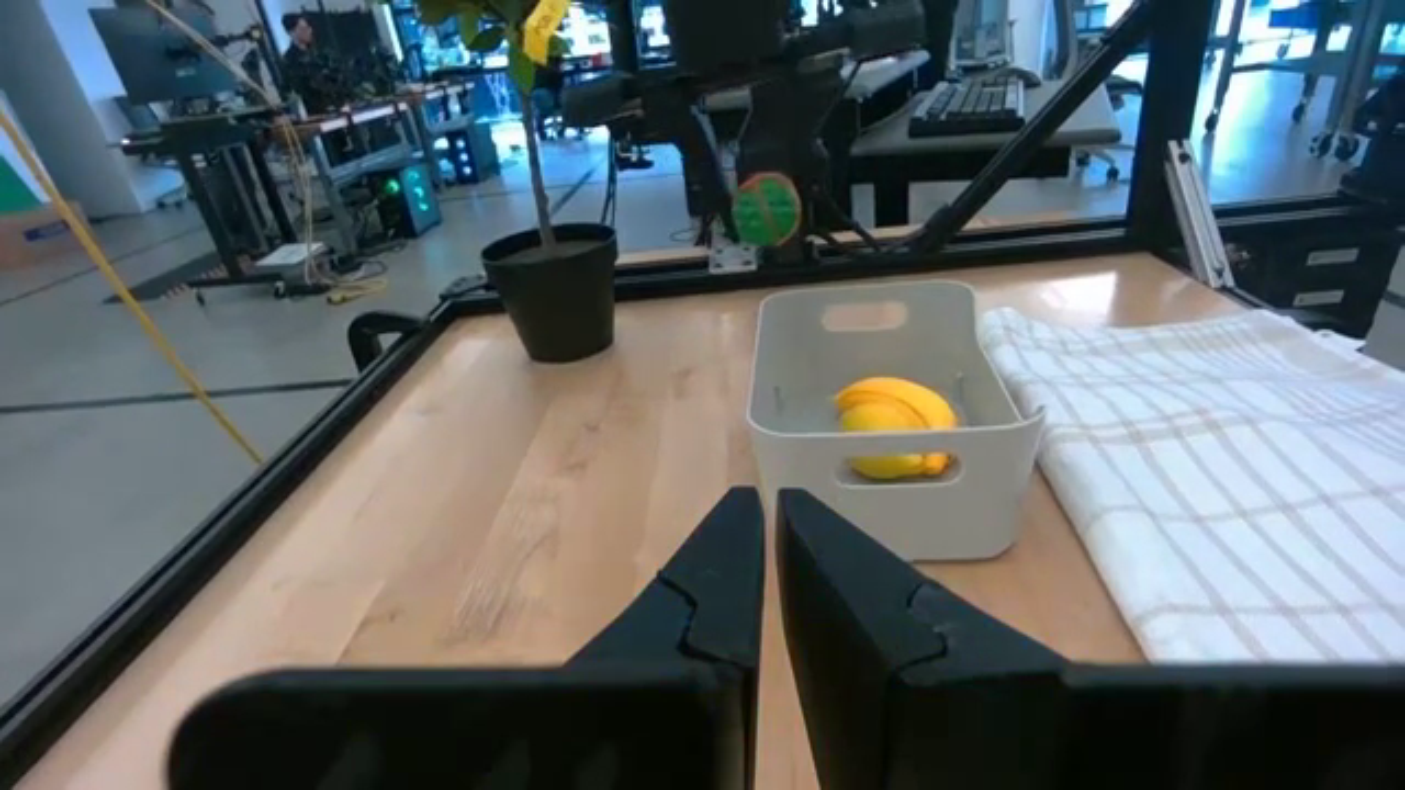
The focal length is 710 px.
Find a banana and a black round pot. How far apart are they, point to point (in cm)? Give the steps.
Banana: pixel (894, 404), depth: about 42.0 cm
Black round pot: pixel (554, 288), depth: about 59.3 cm
Offset in the image plane: about 25.7 cm
Depth offset = 59.3 - 42.0 = 17.3 cm
Total distance = sqrt(offset in the image plane^2 + depth offset^2) = sqrt(25.7^2 + 17.3^2) = 31.0 cm
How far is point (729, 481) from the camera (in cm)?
44.0
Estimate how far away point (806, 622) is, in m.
0.086
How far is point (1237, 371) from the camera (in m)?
0.465
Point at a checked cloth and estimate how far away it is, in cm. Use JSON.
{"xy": [1221, 453], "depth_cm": 38.1}
